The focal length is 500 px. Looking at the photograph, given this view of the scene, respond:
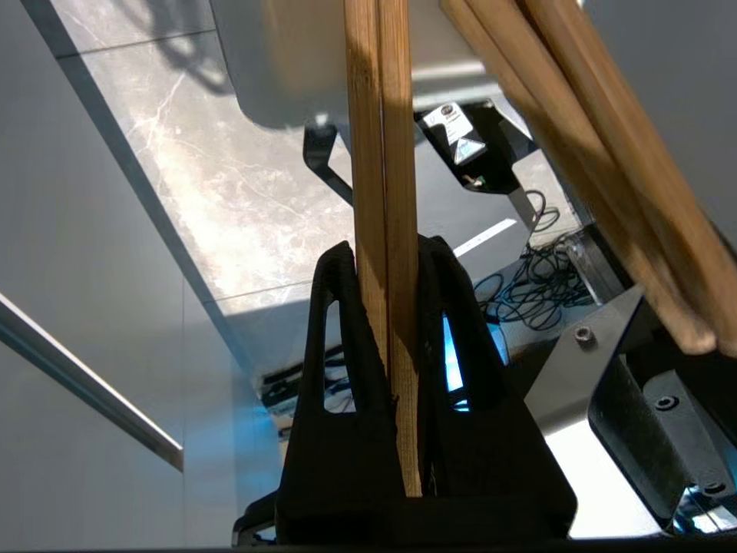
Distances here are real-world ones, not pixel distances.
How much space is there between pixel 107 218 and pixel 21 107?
0.575ft

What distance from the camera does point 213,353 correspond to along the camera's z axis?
0.986 metres

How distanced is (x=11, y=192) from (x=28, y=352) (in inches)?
5.40

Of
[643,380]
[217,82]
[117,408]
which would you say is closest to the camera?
[643,380]

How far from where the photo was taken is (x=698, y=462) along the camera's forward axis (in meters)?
0.295

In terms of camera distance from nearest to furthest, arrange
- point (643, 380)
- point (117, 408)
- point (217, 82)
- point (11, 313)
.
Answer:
point (643, 380) → point (11, 313) → point (117, 408) → point (217, 82)

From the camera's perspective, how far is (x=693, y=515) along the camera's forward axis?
0.335 metres

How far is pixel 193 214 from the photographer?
35.25 inches

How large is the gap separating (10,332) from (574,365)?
0.401m

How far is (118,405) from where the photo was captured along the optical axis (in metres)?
0.526

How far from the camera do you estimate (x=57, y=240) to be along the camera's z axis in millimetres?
472

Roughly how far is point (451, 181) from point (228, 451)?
2.191 ft

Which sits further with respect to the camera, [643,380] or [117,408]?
[117,408]

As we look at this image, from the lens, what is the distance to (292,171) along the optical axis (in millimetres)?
882

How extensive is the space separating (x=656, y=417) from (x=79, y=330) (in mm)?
485

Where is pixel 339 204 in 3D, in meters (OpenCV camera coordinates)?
(-0.060, -0.138, 0.971)

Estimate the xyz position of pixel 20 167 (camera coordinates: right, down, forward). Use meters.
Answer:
(-0.309, -0.097, 0.430)

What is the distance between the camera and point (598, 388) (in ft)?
0.867

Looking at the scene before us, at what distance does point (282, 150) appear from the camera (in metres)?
0.841

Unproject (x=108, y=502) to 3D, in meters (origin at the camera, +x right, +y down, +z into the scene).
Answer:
(-0.250, 0.217, 0.465)

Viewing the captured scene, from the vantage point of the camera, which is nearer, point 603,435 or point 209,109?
point 603,435

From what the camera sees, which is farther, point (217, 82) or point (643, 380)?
point (217, 82)

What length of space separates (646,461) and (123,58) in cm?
73.1
